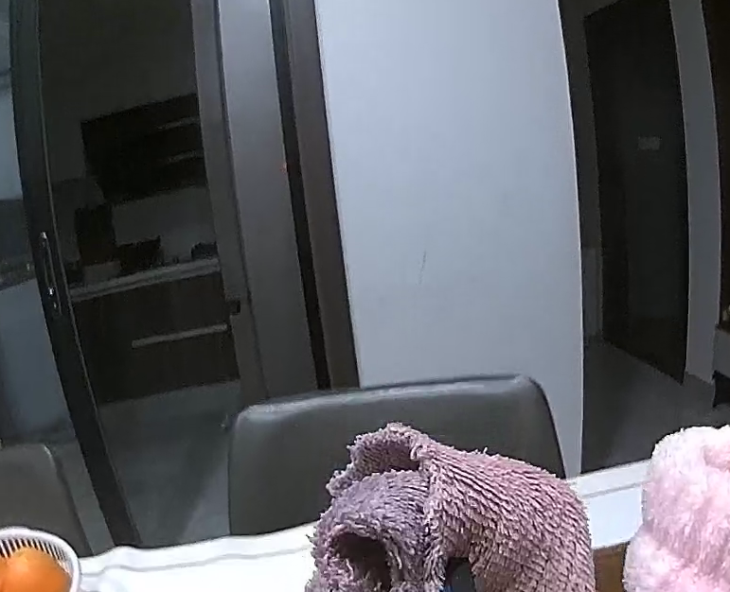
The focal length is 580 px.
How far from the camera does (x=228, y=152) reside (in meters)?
1.514

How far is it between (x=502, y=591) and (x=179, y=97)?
3.491 m

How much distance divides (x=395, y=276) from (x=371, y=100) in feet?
1.383

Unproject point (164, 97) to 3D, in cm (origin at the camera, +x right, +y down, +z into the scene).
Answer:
(-116.7, -121.3, 316.8)

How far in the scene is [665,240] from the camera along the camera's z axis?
2.758m

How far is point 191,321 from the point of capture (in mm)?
3217

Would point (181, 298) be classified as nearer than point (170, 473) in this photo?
No

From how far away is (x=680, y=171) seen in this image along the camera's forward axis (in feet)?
8.308

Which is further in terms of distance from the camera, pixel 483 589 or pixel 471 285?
pixel 471 285

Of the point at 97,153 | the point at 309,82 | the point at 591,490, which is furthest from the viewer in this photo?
the point at 97,153

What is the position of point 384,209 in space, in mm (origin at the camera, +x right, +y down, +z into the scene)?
(44, -202, 1346)

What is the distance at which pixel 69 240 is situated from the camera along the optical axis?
3.310 m

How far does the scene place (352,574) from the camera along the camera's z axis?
0.308 ft

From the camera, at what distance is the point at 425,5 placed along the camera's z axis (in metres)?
1.271

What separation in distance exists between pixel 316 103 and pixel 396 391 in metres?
0.866

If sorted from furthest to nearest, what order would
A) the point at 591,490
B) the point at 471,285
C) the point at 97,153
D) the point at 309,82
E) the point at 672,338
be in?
the point at 97,153, the point at 672,338, the point at 471,285, the point at 309,82, the point at 591,490

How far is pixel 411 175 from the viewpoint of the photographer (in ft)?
4.390

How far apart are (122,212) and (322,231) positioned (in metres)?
2.441

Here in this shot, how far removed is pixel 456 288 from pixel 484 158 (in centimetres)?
32.4

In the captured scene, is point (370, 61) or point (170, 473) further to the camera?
point (170, 473)

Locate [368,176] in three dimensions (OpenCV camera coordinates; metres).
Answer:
(0.007, -0.279, 1.330)

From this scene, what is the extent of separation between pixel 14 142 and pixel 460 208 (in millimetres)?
1176

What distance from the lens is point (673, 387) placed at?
8.596 feet
